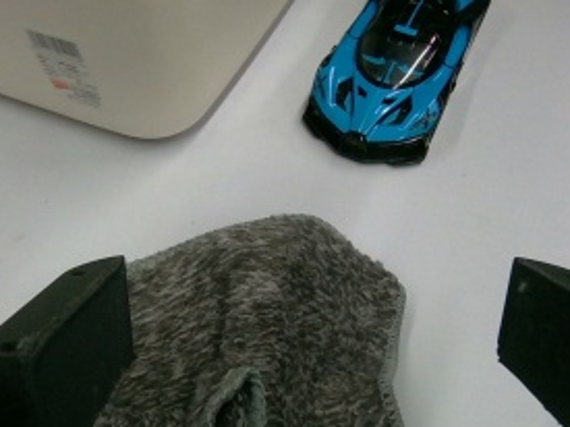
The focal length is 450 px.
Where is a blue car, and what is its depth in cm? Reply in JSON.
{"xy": [386, 73], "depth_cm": 22.9}
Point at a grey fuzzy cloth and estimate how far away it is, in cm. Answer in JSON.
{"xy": [249, 411], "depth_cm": 10.9}
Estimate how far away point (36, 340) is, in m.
0.065
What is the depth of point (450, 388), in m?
0.174
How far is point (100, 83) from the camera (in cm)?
19.8
